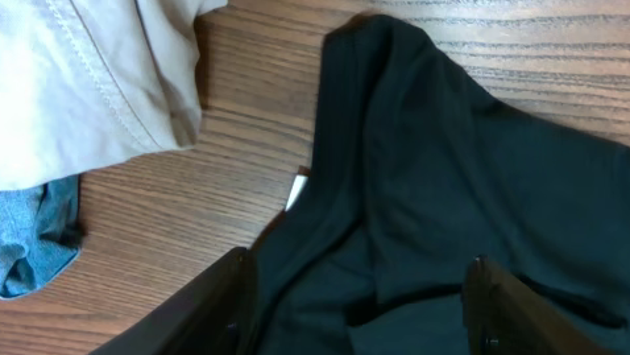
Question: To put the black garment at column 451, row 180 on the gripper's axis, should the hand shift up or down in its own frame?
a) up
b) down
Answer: b

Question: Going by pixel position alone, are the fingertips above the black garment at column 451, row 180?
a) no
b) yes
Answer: a

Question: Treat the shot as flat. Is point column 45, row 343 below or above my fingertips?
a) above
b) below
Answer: b

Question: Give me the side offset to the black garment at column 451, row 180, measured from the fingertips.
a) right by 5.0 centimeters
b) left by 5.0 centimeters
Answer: a

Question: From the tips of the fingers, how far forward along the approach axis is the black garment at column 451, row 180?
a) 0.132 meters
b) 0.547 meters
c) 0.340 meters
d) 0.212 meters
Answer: a

